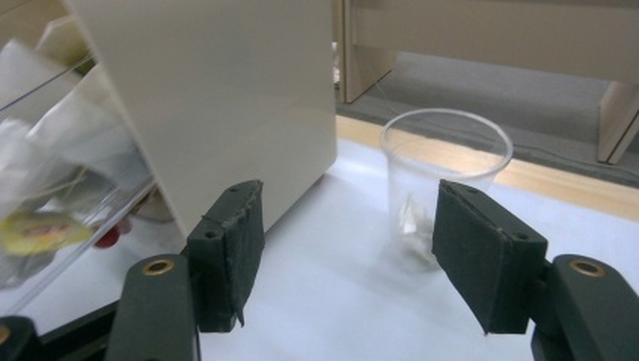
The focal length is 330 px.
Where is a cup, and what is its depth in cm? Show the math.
Pixel: (446, 145)
Endpoints: (392, 226), (467, 113)
Span in pixels = sqrt((467 - 392)^2 + (226 - 113)^2) = 136 px
Real span: about 8.5 cm
Depth = focal length * real span / span in pixels = 330 * 8.5 / 136 = 20.6 cm
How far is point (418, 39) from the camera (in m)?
1.399
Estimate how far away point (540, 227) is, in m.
0.251
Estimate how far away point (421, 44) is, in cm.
140.3
